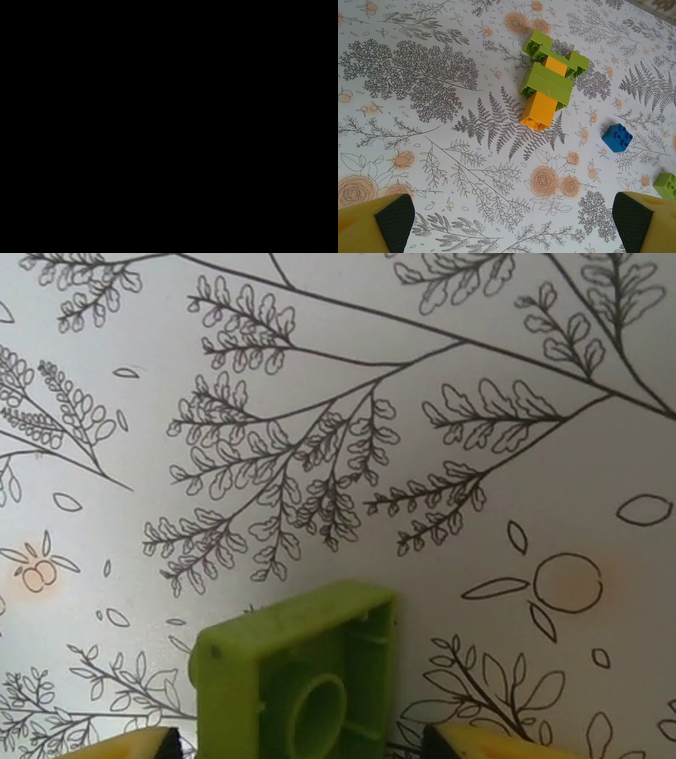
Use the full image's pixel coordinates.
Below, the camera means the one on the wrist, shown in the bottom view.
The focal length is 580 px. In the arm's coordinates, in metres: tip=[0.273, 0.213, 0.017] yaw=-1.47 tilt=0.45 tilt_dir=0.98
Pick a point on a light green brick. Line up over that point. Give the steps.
Light green brick: at (296, 725)
Where the gripper would land: (306, 752)
Gap right in the image ≈ 0.001 m
Gap up in the image ≈ 0.009 m
Image right, in the arm's axes = (cos(yaw), sin(yaw)) = (cos(-1.47), sin(-1.47)) = (0.101, -0.995)
Image up, in the arm's axes = (-sin(yaw), cos(yaw)) = (0.995, 0.101)
Move = gap right * image right + gap up * image up = 0.001 * (0.101, -0.995) + 0.009 * (0.995, 0.101) = (0.009, 0.000) m
New position = tip + move = (0.273, 0.213) + (0.009, 0.000) = (0.282, 0.213) m
Distance to move = sqrt(0.009^2 + 0.000^2) = 0.009 m
Lined up to begin with (within 0.02 m)? 0.009 < 0.02, so yes
